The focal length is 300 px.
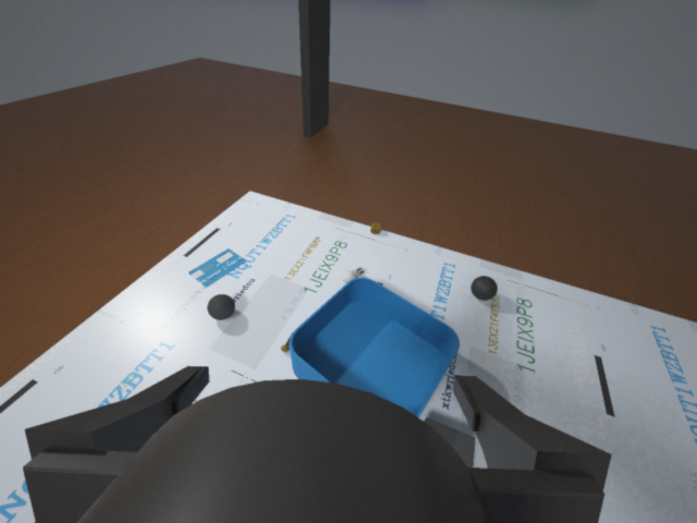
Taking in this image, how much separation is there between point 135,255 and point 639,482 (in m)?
2.084

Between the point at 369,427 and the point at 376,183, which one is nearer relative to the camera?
the point at 369,427

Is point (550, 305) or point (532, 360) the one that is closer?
point (532, 360)

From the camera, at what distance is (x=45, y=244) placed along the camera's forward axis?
68.56 inches

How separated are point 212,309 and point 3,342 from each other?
1565 mm

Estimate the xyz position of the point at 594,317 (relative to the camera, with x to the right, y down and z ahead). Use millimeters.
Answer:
(421, 96, 523)

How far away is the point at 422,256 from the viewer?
1.991ft

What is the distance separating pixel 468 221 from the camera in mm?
2177

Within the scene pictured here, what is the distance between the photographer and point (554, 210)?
7.733 ft

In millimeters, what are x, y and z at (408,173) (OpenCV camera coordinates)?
(523, -758, 2638)

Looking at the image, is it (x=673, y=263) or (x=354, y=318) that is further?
(x=673, y=263)

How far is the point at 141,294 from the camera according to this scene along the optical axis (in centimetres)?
49.6

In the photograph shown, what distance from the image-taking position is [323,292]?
0.524 meters

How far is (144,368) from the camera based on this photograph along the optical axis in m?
0.409

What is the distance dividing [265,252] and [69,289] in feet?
5.132

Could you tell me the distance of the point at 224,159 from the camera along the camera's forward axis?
260.7 cm

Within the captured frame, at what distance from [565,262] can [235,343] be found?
213.9 centimetres
